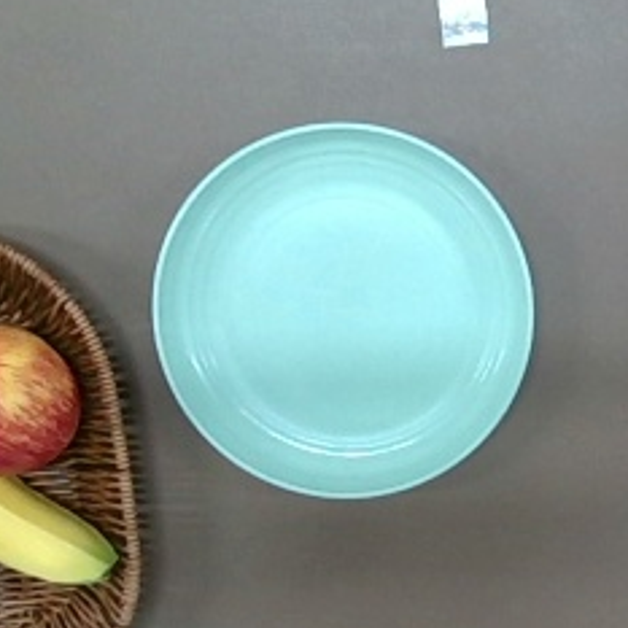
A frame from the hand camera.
<question>For a two-finger grasp, how wide is the pale mint plate near column 343, row 311 (centimeters)? Digits only.</question>
<answer>19.9</answer>
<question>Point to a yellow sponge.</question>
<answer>not visible</answer>
